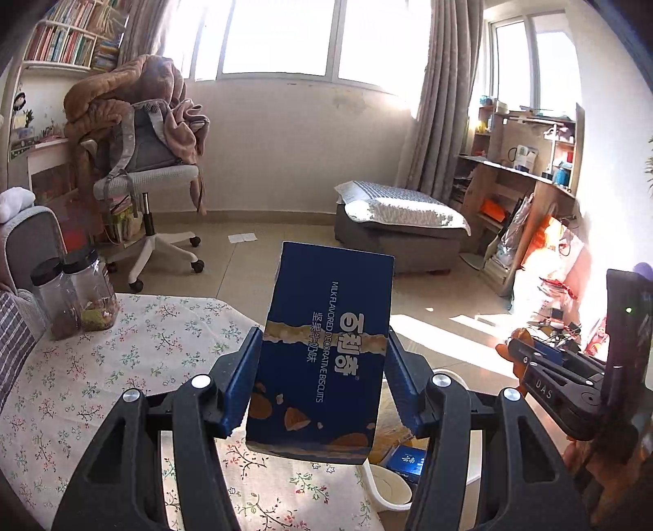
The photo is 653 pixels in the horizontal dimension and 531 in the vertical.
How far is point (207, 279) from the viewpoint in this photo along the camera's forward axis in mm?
1066

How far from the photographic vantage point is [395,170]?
1.724m

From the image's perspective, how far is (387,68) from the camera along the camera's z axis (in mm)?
1345

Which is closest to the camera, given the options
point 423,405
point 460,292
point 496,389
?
point 423,405

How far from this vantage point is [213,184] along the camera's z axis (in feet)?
5.317

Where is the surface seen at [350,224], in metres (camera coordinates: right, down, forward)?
(0.154, -0.246, 1.337)

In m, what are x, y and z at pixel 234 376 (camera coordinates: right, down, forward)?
(-0.030, 0.037, 0.079)

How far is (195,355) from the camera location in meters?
0.379

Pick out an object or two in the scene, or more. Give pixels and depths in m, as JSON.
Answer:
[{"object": "blue biscuit box", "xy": [327, 347], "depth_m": 0.101}]

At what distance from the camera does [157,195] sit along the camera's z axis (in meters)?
1.557

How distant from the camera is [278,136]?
5.001 feet

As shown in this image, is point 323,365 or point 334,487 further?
point 334,487

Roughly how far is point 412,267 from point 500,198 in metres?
0.974

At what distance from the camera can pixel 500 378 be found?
67.0 cm

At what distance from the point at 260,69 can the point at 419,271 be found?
165.0cm

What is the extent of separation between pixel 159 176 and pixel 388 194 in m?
1.030

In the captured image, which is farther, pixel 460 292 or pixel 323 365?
pixel 460 292

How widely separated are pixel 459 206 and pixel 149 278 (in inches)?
76.20
